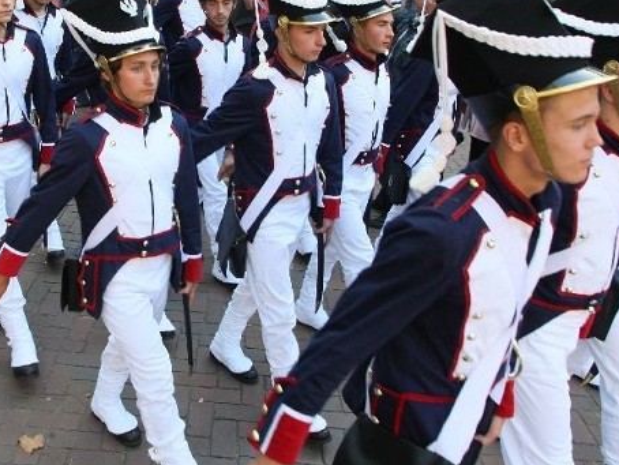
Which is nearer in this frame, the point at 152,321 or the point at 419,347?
the point at 419,347

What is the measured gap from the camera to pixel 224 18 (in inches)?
263

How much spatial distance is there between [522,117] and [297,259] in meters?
4.88

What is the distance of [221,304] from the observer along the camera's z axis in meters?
6.15

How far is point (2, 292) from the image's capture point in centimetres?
373

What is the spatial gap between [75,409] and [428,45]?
323 centimetres

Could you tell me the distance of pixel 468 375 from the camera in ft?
8.45

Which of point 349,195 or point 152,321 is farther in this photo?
point 349,195

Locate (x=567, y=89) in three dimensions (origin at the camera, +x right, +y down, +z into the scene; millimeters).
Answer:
(780, -433, 2325)

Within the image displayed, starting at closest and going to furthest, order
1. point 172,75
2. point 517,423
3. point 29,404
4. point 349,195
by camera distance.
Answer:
point 517,423 < point 29,404 < point 349,195 < point 172,75

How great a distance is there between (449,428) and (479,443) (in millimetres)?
358

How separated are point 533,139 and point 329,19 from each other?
235 centimetres

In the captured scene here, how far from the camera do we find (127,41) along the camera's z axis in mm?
3537

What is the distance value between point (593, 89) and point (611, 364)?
2008 mm

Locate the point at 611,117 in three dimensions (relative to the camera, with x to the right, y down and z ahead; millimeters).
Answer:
(1386, -527, 3543)

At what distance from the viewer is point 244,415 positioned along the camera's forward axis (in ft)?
15.6

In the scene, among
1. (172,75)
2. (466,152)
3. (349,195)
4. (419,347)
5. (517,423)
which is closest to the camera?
(419,347)

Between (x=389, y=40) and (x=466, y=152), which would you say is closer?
(x=389, y=40)

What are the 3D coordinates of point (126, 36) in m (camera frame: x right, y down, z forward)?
(-0.86, -0.92, 3.54)

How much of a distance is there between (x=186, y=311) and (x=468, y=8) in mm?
2428

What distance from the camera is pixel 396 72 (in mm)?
7267

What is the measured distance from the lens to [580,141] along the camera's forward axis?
2.39 metres

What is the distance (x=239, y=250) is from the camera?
14.8ft
